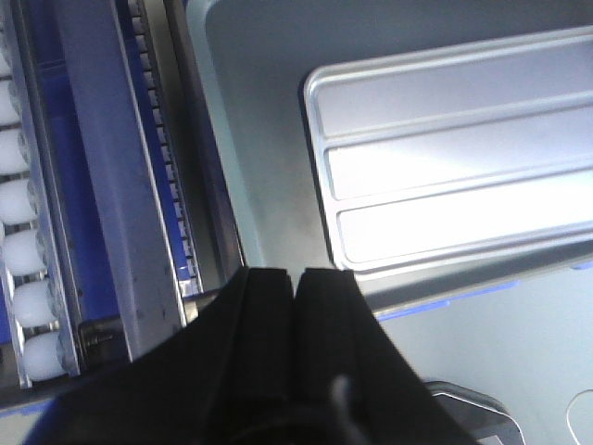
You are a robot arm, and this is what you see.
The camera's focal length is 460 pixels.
(1) More than 74 cm between the camera and the silver tray at (x=463, y=158)?
Solution: no
(2) I want to know how far the surface at (x=553, y=110) is from the silver tray at (x=463, y=158).
Solution: approximately 7.0 cm
(3) distance from the surface at (x=579, y=235) to the surface at (x=110, y=101)?
Solution: approximately 30.9 cm
(4) Please report the distance between the lens and the surface at (x=579, y=235).
Solution: approximately 29.7 cm
(5) Please tell me the depth of the surface at (x=110, y=101) as seen from the camera.
Solution: approximately 28.6 cm
